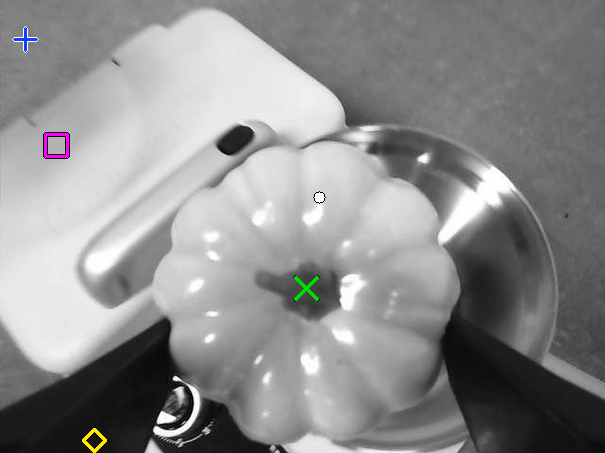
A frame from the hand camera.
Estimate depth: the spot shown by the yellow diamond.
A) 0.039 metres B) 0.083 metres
B)
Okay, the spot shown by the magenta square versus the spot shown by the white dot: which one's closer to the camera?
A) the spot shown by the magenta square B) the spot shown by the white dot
B)
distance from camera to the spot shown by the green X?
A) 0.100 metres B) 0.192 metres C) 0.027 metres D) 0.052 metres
A)
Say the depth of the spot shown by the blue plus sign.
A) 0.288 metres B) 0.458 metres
B)
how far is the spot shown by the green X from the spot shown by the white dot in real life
0.022 metres
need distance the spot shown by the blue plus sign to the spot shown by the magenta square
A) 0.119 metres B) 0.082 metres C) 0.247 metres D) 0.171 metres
C)
